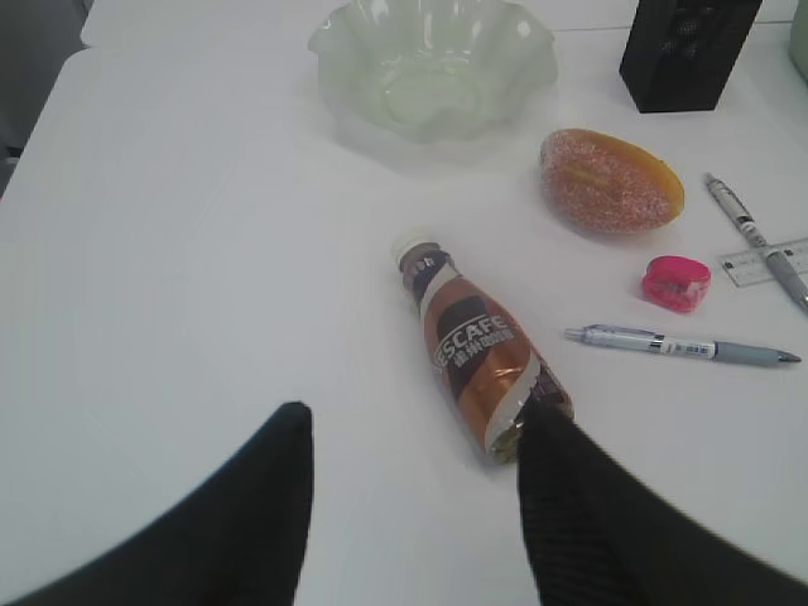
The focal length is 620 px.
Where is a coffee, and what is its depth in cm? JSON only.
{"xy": [474, 352], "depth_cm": 35.0}
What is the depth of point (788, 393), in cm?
39.6
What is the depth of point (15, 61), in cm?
133.1
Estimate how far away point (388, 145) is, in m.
0.546
